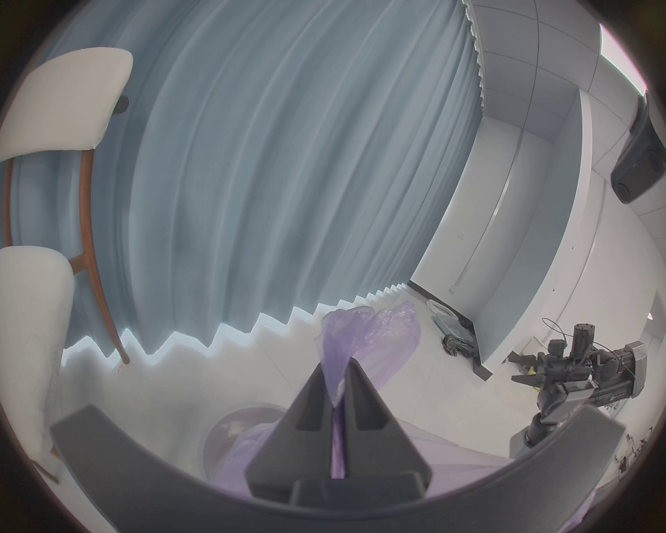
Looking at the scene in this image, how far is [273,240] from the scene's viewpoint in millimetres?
528

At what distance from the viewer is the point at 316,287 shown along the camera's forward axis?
89.3cm

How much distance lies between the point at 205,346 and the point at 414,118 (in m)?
1.366

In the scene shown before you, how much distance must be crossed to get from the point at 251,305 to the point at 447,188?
6.338ft

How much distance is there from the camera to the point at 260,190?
467mm

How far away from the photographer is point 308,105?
39.0 centimetres

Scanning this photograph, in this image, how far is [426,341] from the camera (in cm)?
120.4

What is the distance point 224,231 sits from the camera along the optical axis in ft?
1.560

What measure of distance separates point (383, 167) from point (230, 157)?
25.22 inches

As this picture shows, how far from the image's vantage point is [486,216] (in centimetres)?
162.4

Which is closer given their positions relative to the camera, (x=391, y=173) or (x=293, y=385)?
(x=293, y=385)

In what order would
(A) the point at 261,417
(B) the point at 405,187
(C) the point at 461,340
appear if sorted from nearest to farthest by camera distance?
(A) the point at 261,417 → (B) the point at 405,187 → (C) the point at 461,340

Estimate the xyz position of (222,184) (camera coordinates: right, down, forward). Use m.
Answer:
(-0.248, -0.186, 0.343)

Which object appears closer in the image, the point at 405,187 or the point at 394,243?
the point at 405,187

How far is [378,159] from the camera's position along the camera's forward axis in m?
0.704

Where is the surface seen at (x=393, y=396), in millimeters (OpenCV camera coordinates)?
(282, 597, 701)

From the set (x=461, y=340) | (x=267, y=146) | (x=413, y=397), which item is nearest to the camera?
(x=267, y=146)

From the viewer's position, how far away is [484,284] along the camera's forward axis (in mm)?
1722

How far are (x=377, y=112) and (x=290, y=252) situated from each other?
2.050 ft

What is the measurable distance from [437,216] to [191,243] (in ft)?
6.675

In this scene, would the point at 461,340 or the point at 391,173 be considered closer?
the point at 391,173

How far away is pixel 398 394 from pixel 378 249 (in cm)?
84.8

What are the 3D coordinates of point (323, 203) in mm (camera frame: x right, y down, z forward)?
(-34, -229, 627)
